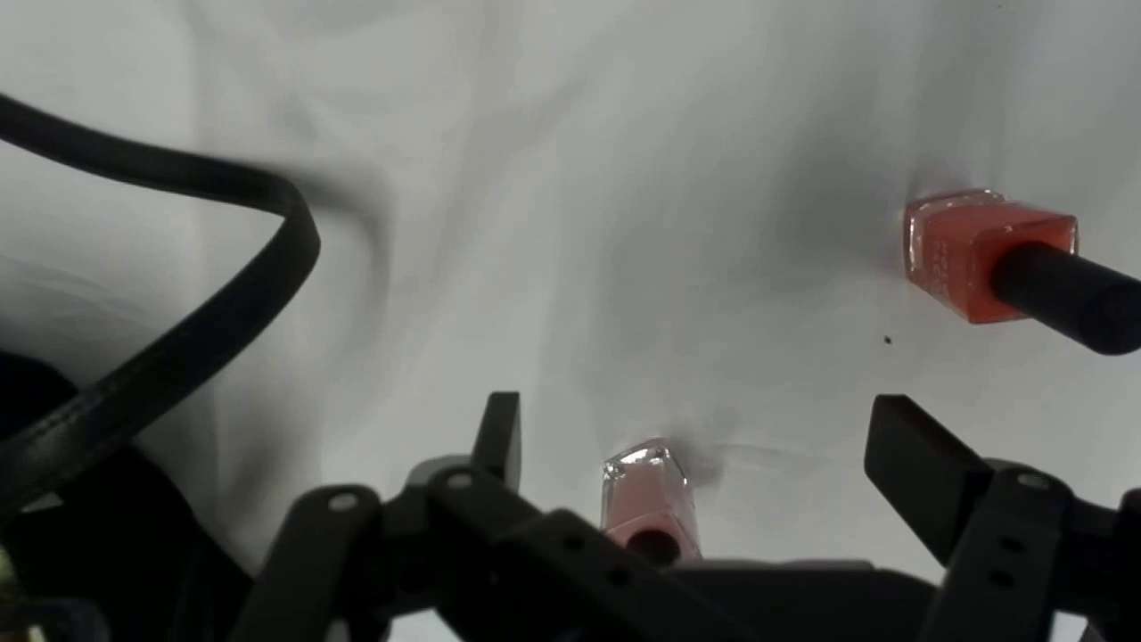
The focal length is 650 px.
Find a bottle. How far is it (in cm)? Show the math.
Pixel: (992, 259)
Endpoints: (1013, 319), (1039, 208)
Apparent size = sqrt((1039 - 1013)^2 + (319 - 208)^2) = 114 px
Physical size ≈ 3.1 cm
Distance from the camera = focal length * physical size / apparent size = 650 * 3.1 / 114 = 17.7 cm
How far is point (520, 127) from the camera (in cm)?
21.4
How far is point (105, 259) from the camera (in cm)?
24.1
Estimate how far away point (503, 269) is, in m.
0.23
